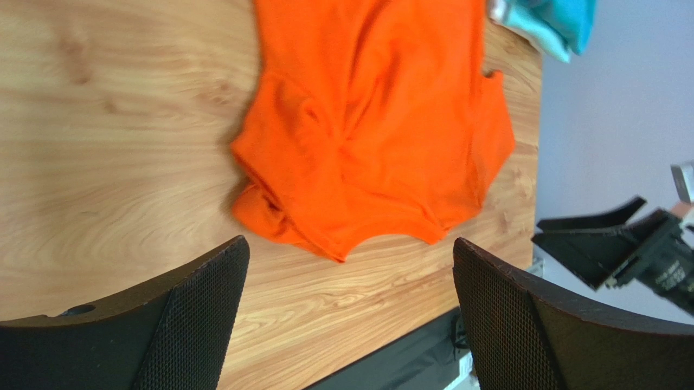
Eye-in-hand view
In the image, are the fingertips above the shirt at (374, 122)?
no
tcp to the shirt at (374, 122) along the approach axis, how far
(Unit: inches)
8.4
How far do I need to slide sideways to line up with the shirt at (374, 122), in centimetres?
right 2.3
